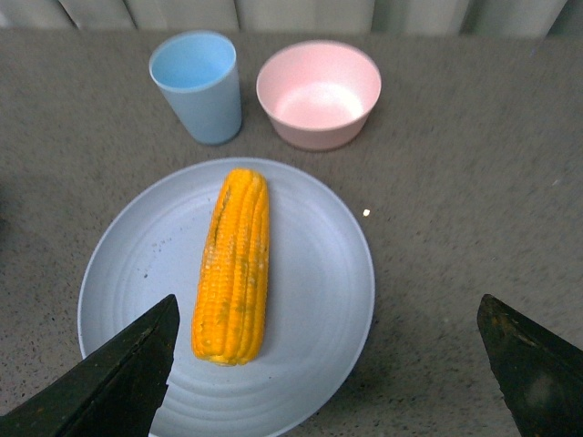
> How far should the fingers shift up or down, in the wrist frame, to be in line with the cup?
26 mm up.
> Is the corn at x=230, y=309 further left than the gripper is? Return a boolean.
True
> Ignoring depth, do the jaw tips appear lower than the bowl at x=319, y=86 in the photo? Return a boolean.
True.
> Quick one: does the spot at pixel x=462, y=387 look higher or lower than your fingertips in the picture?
Lower.
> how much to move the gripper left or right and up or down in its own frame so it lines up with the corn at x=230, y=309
49 mm left, 99 mm down.
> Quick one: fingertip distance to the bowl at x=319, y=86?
344 mm.
